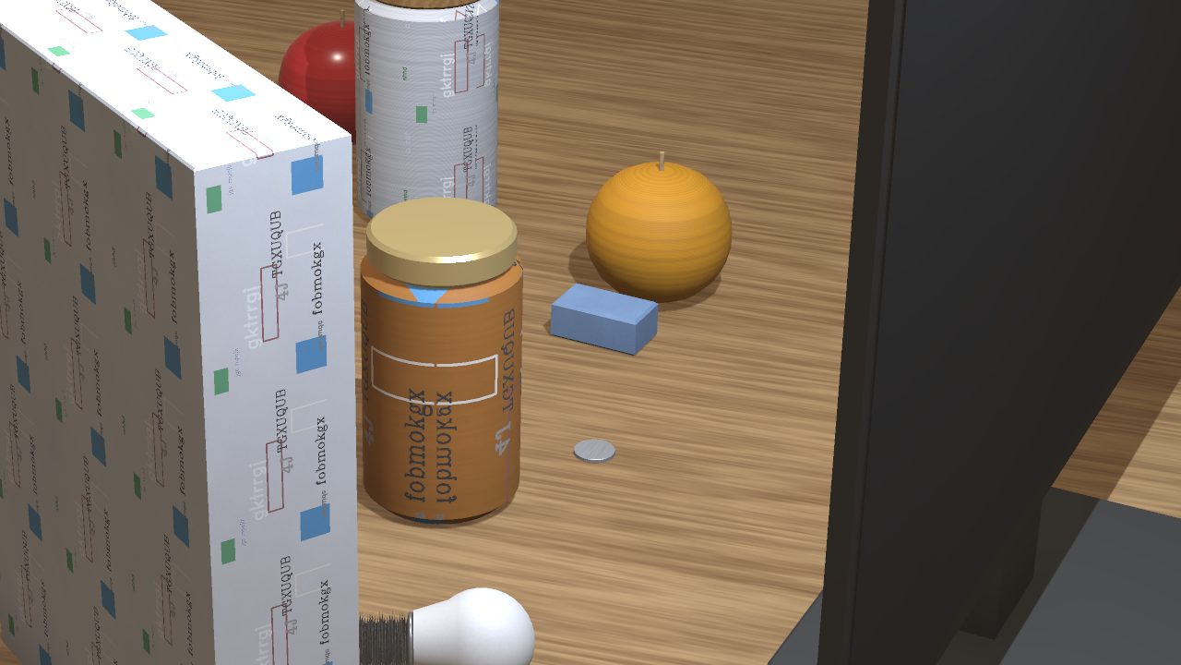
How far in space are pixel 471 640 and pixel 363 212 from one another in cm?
48.9

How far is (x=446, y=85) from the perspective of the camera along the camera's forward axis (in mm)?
1453

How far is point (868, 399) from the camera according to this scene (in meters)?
0.84

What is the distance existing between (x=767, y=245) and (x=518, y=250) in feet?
0.45

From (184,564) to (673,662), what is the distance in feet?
0.87

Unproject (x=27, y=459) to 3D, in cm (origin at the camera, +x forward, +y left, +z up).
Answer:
(104.7, 21.9, -4.9)

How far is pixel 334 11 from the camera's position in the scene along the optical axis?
180.7 centimetres

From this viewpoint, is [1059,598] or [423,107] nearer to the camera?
[1059,598]

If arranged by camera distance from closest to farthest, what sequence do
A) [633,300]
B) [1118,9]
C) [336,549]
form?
[336,549] → [1118,9] → [633,300]

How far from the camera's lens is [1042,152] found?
976mm

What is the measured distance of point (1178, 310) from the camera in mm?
1437

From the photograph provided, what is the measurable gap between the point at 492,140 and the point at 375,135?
0.07 m

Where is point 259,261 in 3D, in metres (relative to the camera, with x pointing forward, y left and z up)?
(0.879, 0.108, 0.023)

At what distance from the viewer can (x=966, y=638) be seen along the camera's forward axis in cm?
113.2

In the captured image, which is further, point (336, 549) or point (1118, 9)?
point (1118, 9)

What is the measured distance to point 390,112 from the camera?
1.46m

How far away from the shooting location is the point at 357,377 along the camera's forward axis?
4.414 ft
